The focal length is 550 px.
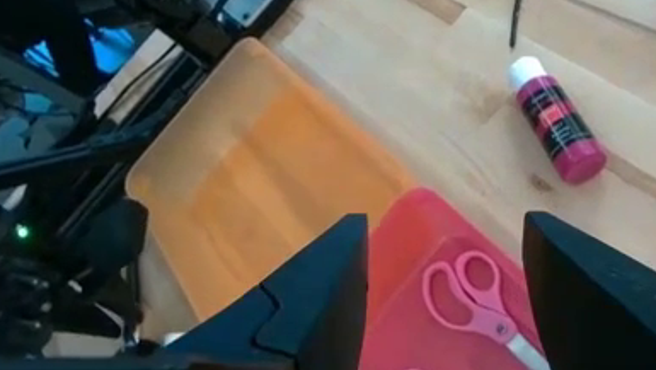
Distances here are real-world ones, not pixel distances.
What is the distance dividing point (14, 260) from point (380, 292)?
28.0 cm

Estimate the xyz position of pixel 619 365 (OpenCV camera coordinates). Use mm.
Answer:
(37, 23, 68)

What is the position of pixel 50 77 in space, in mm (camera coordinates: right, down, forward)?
(-811, -321, 1740)

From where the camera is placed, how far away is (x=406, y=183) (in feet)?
1.464

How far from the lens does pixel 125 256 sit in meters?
0.468

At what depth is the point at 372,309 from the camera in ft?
1.357

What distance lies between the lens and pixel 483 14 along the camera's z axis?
0.467m

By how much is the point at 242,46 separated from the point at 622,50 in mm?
381

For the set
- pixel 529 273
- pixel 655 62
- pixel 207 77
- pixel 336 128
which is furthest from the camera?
pixel 207 77

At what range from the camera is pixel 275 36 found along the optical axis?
61.7cm

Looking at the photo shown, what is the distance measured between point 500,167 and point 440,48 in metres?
0.135

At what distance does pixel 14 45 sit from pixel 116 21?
52.31 inches

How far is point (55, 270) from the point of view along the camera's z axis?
19.00 inches

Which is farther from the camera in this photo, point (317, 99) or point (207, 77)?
point (207, 77)

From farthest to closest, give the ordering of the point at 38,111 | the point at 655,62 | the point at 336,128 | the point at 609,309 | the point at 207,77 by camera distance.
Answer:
1. the point at 38,111
2. the point at 207,77
3. the point at 336,128
4. the point at 655,62
5. the point at 609,309

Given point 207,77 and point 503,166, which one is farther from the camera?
point 207,77

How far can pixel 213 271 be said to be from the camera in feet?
1.743

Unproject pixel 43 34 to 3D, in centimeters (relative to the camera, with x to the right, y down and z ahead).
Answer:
(-83.2, -44.6, 173.4)

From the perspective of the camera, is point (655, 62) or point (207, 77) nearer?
point (655, 62)

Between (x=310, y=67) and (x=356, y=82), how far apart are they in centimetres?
6.7

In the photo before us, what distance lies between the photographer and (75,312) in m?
0.499

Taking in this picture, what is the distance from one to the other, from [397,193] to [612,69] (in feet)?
0.624

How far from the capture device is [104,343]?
1.832 ft
